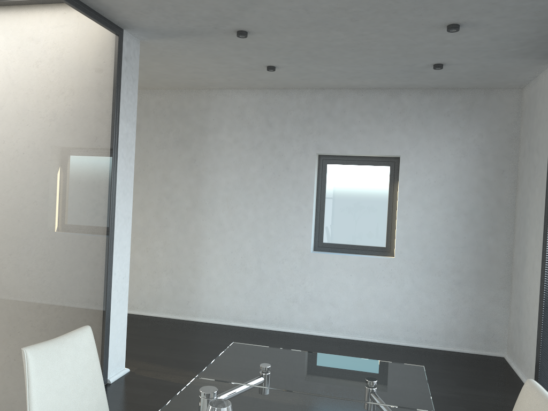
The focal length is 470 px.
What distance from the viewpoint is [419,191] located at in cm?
498

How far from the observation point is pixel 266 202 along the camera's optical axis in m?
5.36

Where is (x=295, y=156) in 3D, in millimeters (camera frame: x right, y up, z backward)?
(235, 545, -5283)

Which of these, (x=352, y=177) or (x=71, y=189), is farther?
(x=352, y=177)

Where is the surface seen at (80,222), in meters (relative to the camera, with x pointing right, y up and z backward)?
(-1.31, -0.12, -3.22)

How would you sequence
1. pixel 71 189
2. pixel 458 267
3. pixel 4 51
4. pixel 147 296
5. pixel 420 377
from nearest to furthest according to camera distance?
pixel 420 377 < pixel 4 51 < pixel 71 189 < pixel 458 267 < pixel 147 296

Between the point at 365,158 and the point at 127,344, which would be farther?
the point at 365,158

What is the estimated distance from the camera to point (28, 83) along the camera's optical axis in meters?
2.69

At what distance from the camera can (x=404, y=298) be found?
16.5 ft

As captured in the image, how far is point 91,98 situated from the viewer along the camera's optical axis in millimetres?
3266

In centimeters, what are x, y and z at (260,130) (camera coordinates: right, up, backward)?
(-15, 84, -537)

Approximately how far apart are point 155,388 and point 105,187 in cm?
156

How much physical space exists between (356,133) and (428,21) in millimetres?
2053

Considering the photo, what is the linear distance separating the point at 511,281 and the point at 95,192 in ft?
13.1

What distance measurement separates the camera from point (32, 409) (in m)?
1.49

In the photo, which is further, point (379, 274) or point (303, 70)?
point (379, 274)

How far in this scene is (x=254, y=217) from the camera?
212 inches

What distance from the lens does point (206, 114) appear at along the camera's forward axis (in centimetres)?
552

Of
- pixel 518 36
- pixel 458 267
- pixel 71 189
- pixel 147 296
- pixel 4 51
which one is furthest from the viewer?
pixel 147 296

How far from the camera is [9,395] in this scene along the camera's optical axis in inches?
106

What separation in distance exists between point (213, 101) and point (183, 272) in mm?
2028

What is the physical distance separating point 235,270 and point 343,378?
351 cm

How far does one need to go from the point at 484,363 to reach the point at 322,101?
311 cm
